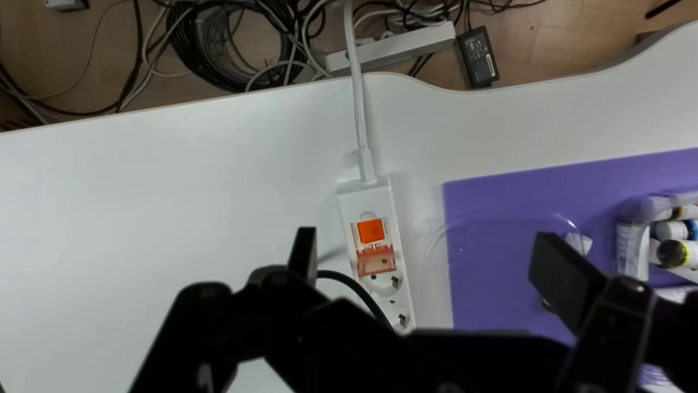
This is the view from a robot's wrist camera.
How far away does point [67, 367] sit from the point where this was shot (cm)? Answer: About 44.2cm from the camera.
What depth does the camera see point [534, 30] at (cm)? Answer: I'd estimate 102.0cm.
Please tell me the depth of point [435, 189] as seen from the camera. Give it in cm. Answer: Its depth is about 37.3cm.
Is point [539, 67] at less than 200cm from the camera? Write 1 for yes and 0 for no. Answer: 1
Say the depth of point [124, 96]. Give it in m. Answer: 1.147m.
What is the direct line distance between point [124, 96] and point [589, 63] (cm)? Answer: Roughly 127.5cm in a straight line.
